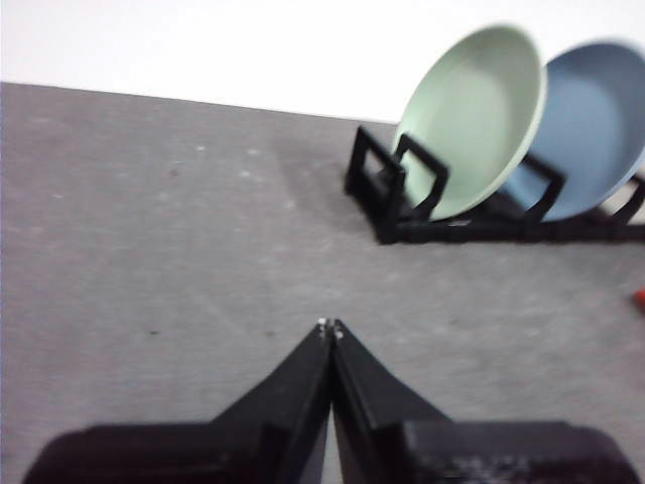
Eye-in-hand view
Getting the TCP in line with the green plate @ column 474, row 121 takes 14.8 cm to the right and 2.3 cm up.
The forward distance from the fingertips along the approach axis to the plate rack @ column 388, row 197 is 30.8 cm.
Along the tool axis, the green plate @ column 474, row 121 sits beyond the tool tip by 36.9 cm.
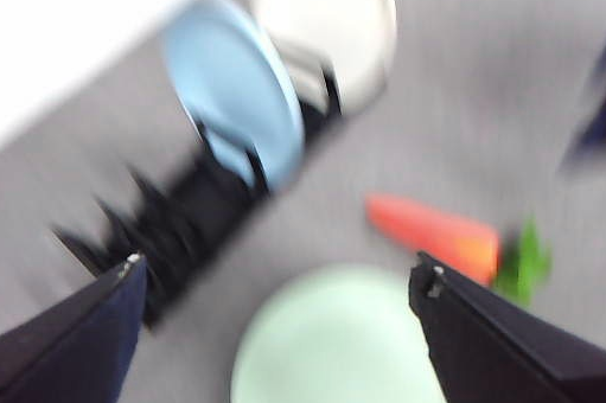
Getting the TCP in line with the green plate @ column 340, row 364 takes 5.4 cm to the right and 26.2 cm down.
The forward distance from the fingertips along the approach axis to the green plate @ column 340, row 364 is 26.9 cm.
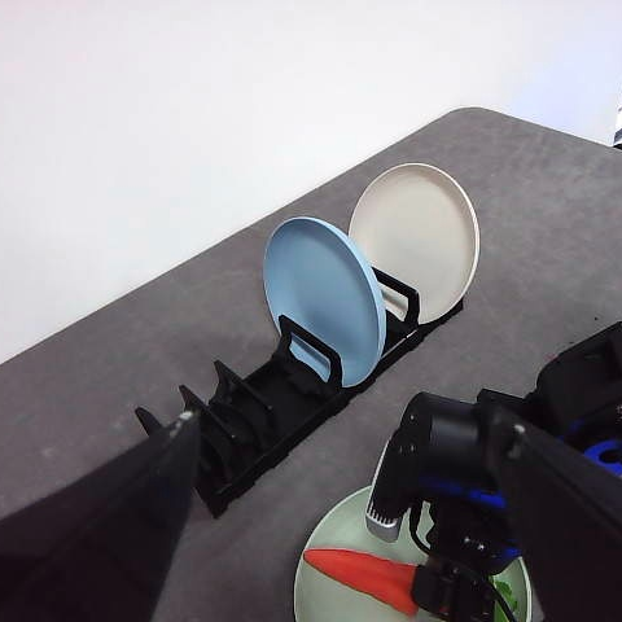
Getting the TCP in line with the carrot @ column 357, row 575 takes 1.0 cm to the right and 32.8 cm down.
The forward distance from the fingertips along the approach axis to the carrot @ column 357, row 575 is 29.0 cm.
